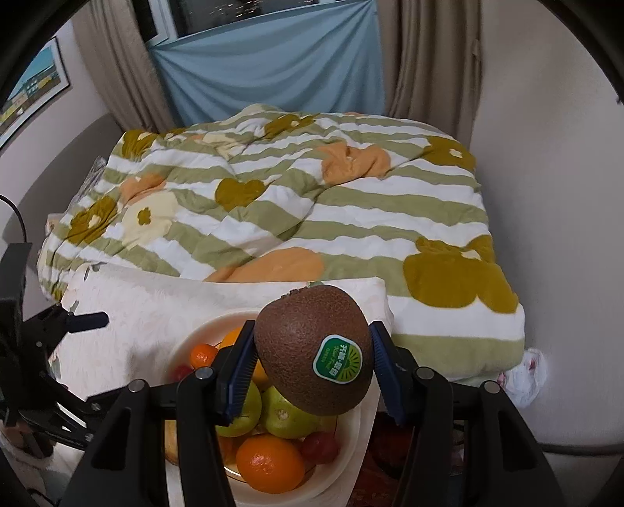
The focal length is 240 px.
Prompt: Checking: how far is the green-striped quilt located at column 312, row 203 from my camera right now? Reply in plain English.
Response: The z-distance from the camera to the green-striped quilt located at column 312, row 203 is 615 mm.

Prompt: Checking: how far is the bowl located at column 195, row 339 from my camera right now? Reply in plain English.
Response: The z-distance from the camera to the bowl located at column 195, row 339 is 221 mm.

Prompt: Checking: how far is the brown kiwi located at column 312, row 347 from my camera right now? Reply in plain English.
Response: The z-distance from the camera to the brown kiwi located at column 312, row 347 is 88 mm.

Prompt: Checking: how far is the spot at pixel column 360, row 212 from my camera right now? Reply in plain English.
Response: The z-distance from the camera to the spot at pixel column 360, row 212 is 585 mm.

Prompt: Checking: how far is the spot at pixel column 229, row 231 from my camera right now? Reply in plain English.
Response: The z-distance from the camera to the spot at pixel column 229, row 231 is 516 mm.

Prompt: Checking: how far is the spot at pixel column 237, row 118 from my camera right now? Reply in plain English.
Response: The z-distance from the camera to the spot at pixel column 237, row 118 is 956 mm.

